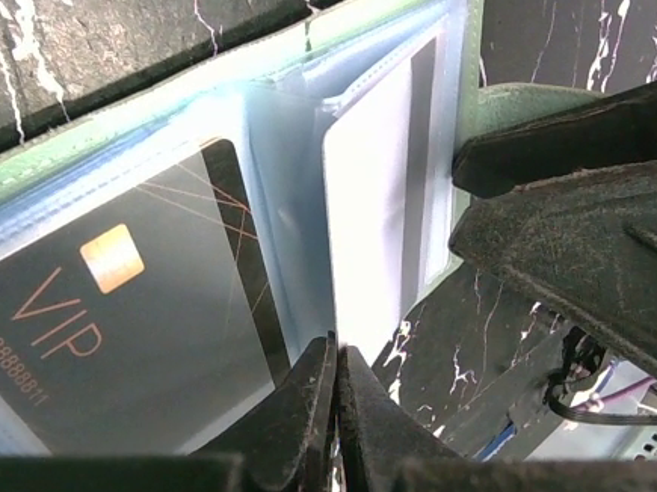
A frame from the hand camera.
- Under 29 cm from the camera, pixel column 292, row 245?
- Yes
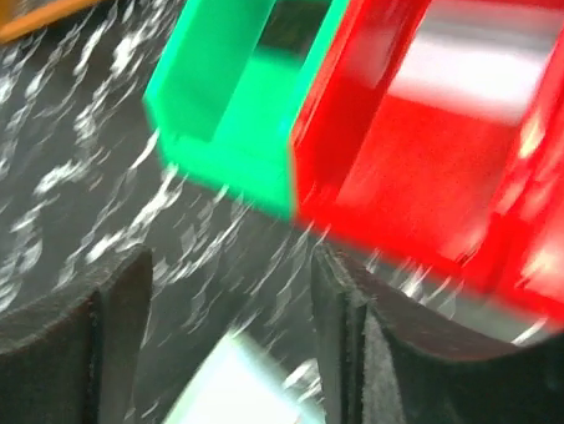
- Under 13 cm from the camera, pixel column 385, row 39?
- No
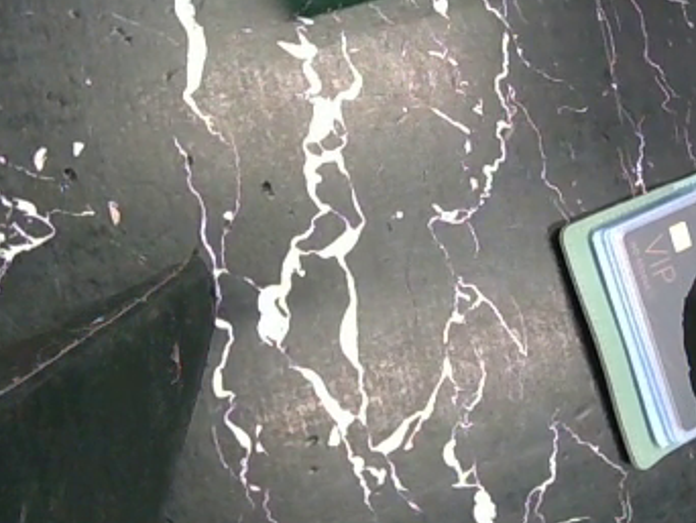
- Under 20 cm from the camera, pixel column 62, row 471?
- Yes
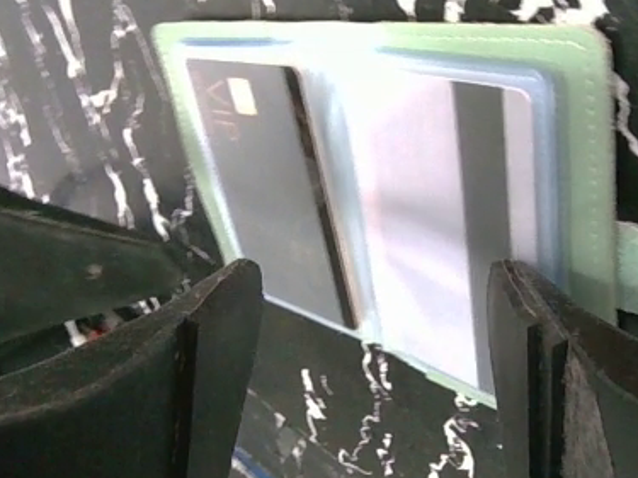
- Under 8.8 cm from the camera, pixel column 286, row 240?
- No
